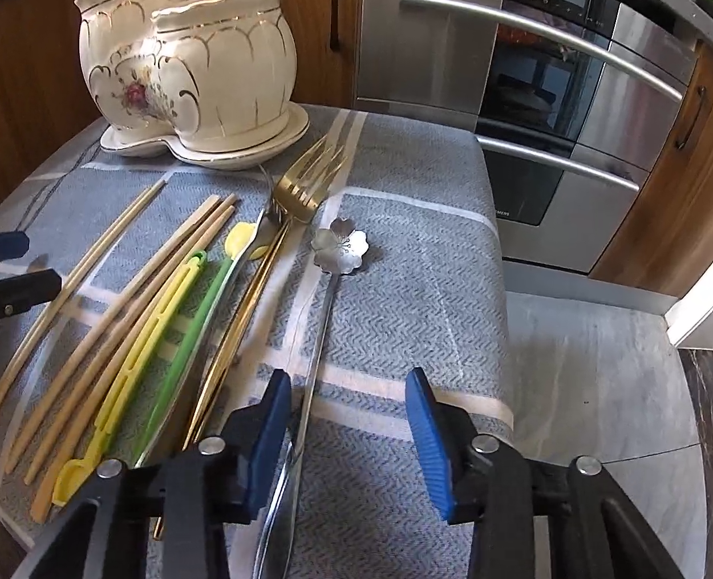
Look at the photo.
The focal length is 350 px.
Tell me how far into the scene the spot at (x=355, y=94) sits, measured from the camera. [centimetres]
Maybe 50.1 centimetres.

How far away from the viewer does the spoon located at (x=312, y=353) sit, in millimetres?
It's roughly 137 millimetres from the lens.

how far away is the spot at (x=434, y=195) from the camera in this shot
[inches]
About 8.3 inches.

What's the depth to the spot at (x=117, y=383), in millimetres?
114 millimetres, roughly.

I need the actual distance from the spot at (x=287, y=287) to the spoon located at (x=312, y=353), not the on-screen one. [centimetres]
~3.7 centimetres

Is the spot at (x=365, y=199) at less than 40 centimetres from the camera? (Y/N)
Y

